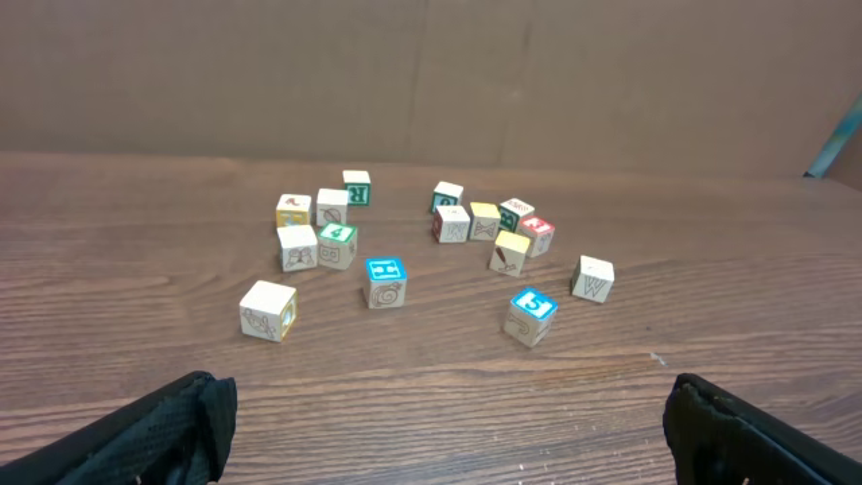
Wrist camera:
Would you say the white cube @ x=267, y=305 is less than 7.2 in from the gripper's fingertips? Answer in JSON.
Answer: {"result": false}
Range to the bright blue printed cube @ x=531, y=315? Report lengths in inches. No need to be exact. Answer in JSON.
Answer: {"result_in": 14}
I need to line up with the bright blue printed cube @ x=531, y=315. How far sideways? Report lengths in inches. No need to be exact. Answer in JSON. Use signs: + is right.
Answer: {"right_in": 3}
